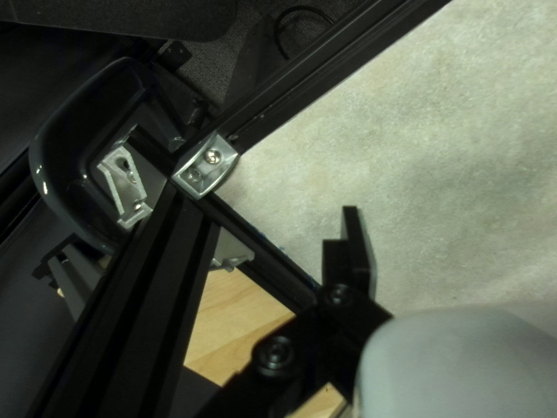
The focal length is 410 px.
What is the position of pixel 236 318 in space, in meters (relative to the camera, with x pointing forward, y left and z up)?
(0.326, 0.033, -0.086)

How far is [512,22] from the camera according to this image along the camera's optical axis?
0.18m

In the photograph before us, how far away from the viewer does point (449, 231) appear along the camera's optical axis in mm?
261

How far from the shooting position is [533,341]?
0.231 ft

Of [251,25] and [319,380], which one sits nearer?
[319,380]

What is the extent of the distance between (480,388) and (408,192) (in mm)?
190

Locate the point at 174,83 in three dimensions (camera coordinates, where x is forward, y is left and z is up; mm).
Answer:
(1114, 274, 332)

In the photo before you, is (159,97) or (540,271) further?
(159,97)

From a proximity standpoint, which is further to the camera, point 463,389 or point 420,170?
point 420,170

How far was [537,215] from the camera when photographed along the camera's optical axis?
0.821 ft

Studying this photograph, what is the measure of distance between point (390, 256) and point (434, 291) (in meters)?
0.05

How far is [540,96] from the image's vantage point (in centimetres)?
20.4

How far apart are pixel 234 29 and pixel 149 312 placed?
103.1 cm

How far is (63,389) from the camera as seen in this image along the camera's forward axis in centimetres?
13.1

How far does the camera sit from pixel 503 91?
0.666 feet

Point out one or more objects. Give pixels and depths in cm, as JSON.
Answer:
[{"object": "silver bracket", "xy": [204, 164], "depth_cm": 22.9}]

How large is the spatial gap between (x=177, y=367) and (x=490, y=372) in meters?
0.13

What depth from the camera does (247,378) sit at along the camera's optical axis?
0.308 feet
